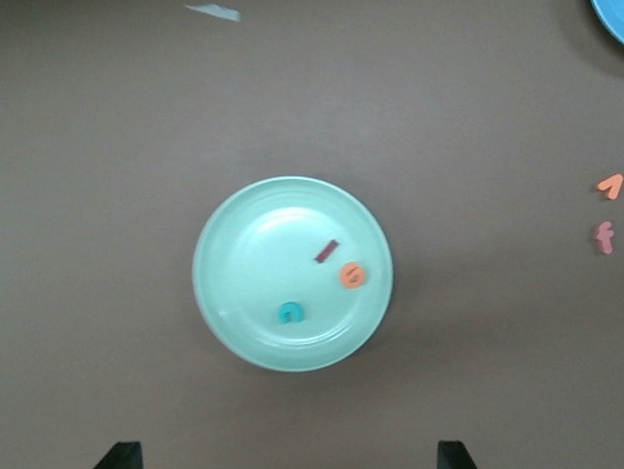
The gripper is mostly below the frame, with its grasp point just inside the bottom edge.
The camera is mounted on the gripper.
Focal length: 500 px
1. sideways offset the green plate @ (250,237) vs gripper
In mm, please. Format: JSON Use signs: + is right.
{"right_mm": -65}
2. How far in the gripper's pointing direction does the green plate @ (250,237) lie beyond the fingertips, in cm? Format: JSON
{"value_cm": 35.4}
